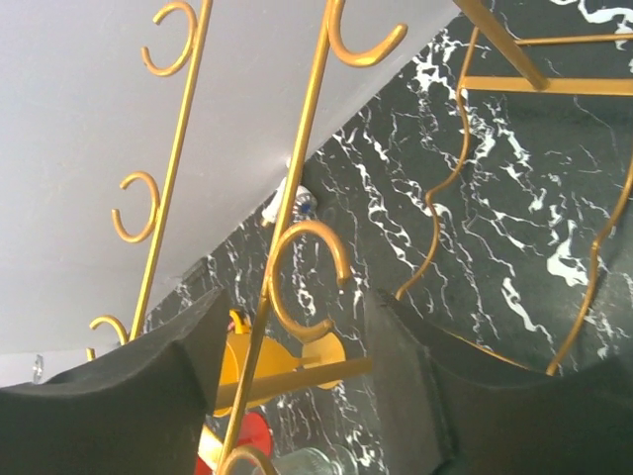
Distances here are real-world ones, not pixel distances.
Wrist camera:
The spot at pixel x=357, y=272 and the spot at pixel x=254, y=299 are twenty centimetres apart.
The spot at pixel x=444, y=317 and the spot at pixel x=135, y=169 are forty-one centimetres apart.
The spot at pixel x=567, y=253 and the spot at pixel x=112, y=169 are fifty centimetres apart.
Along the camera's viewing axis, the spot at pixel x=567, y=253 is thirty-eight centimetres out.
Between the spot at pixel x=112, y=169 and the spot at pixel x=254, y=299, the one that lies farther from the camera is the spot at pixel x=254, y=299.
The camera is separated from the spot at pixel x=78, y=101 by forty-two centimetres.
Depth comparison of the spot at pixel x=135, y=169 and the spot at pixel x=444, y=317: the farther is the spot at pixel x=135, y=169.
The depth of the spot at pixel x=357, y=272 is fifty-three centimetres.
